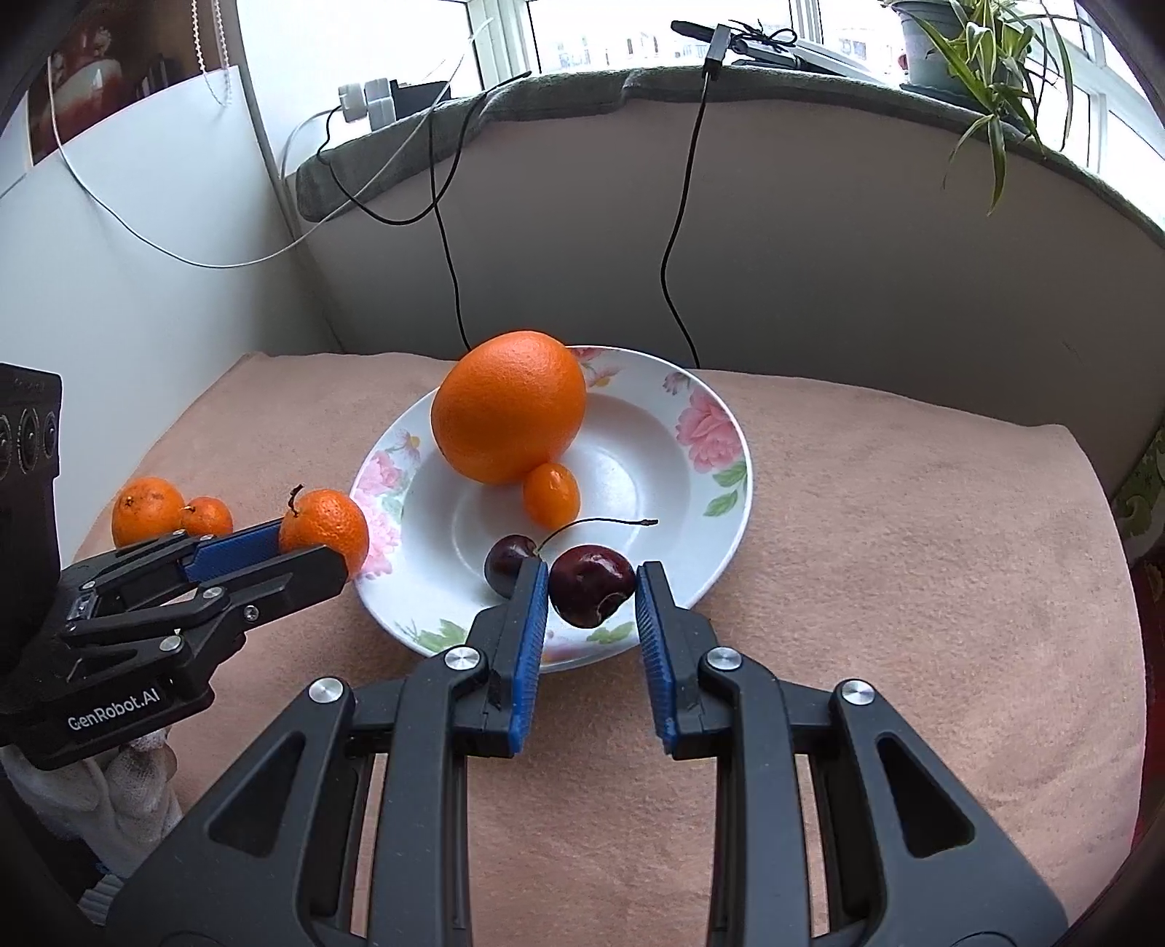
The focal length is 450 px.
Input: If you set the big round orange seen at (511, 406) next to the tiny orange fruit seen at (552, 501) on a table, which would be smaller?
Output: The tiny orange fruit
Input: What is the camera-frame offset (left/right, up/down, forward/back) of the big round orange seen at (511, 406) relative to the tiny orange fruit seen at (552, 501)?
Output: Left: 1.6 cm / up: 3.9 cm / back: 0.5 cm
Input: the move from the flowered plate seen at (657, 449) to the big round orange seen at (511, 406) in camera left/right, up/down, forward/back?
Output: Left: 6.4 cm / up: 1.7 cm / back: 2.8 cm
